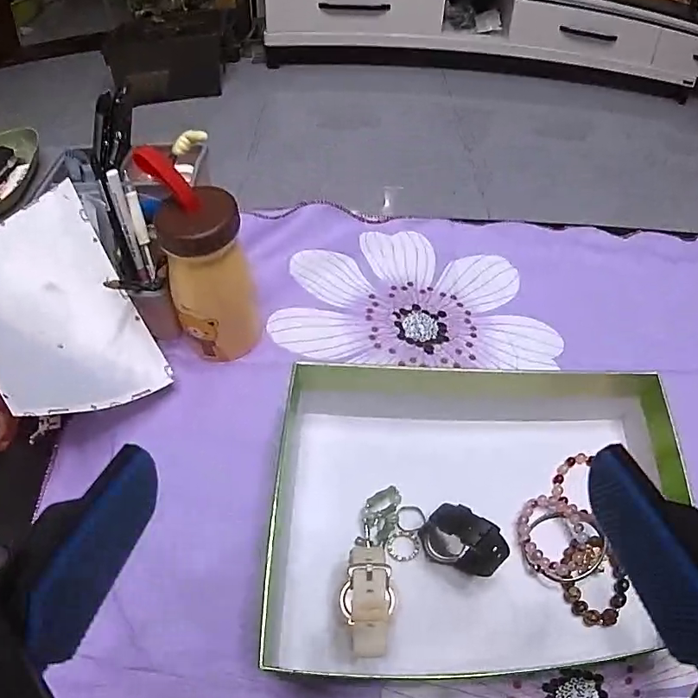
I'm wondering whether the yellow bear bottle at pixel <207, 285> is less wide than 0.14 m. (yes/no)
yes
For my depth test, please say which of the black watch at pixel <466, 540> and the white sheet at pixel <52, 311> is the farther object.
the white sheet
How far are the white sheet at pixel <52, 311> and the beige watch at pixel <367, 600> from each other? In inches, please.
12.8 in
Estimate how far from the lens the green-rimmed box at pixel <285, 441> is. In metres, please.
0.330 m
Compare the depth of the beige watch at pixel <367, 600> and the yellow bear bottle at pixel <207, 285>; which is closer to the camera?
the beige watch
